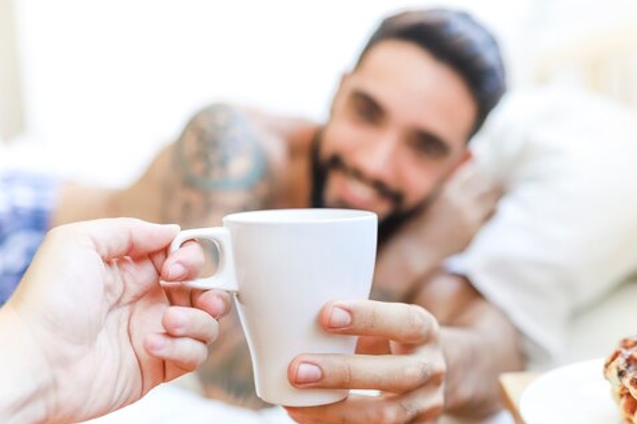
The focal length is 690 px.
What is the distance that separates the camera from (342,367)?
1.10 ft

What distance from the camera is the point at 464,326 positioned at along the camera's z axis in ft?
1.72

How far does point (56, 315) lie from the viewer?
12.1 inches

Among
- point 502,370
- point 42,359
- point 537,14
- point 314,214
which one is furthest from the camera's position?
point 537,14

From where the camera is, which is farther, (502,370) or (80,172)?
(80,172)

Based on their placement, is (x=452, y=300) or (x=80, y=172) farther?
(x=80, y=172)

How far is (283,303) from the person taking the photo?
1.04ft

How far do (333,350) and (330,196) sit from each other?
230 millimetres

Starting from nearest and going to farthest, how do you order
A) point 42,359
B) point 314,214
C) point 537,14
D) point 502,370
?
1. point 42,359
2. point 314,214
3. point 502,370
4. point 537,14

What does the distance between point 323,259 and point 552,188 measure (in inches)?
15.1

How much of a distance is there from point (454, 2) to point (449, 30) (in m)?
0.04

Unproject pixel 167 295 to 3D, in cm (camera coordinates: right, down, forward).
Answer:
(-8, 4, 36)

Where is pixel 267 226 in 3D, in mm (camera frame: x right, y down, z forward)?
(-22, 6, 299)

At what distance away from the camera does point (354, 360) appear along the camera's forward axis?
1.12 ft

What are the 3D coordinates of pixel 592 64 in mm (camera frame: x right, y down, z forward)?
(334, -180, 833)

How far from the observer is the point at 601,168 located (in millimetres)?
635

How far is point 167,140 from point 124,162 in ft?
0.34

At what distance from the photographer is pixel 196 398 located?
1.61 feet

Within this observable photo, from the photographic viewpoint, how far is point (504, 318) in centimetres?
55

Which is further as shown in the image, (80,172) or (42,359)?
(80,172)

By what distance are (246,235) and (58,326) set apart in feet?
0.31

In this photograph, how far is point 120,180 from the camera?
0.65 m

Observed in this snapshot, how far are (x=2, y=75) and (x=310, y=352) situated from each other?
2.06 ft
